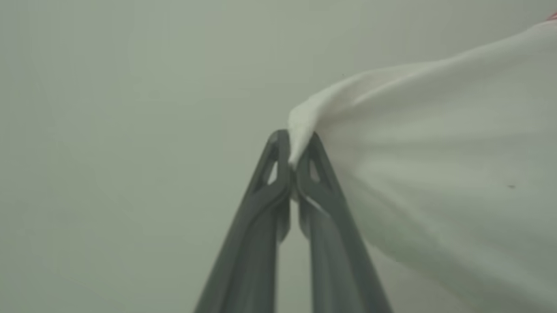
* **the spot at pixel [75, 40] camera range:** 0.408 m
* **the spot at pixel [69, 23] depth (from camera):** 0.404 m
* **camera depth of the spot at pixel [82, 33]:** 0.406 m
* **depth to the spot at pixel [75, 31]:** 0.406 m
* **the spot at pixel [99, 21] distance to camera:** 0.404 m
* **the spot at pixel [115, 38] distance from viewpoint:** 0.408 m
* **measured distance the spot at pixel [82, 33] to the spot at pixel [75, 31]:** 0.009 m
